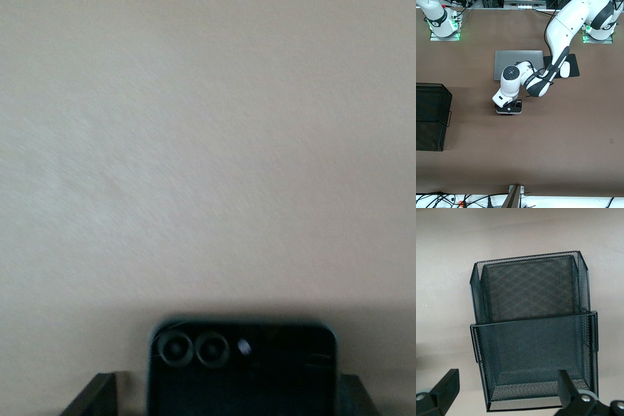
Is the squarish black phone near column 241, row 394 at a distance of less than 0.97 cm from the tips of the gripper fingers?
[A] Yes
[B] No
B
